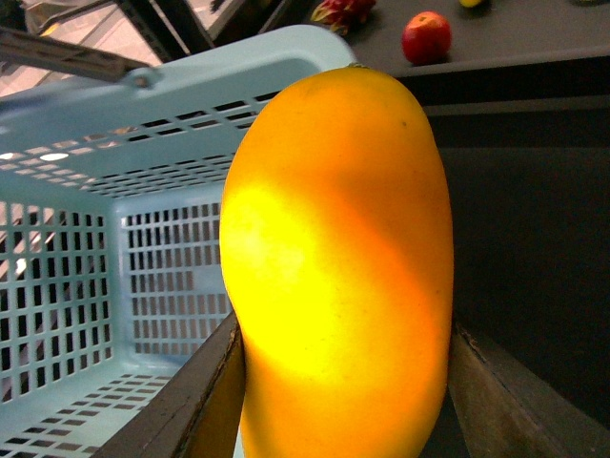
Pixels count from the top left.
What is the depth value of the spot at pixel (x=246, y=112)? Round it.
0.24 m

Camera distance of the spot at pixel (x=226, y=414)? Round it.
0.08 m

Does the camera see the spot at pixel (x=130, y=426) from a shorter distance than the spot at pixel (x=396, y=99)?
yes

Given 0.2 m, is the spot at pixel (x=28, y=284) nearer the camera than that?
no

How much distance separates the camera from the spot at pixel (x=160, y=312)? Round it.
0.44 m

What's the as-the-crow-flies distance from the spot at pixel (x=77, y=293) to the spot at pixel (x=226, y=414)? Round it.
0.42 m

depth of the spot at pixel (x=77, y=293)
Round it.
0.42 m

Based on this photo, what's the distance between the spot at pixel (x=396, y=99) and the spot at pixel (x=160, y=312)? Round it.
0.42 m

